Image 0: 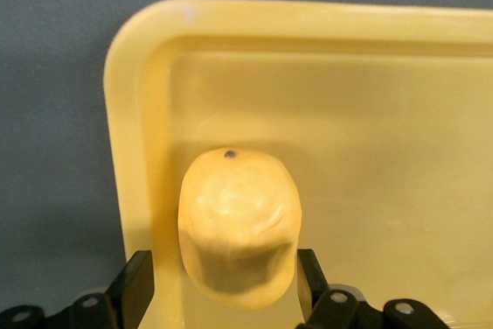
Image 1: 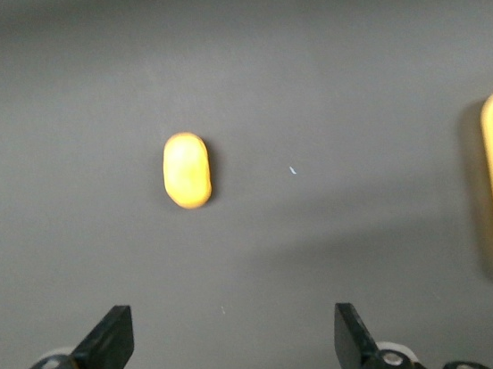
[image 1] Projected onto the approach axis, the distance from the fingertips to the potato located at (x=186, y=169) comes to 26 centimeters.
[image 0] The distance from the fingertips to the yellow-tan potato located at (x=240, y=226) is 3 centimeters.
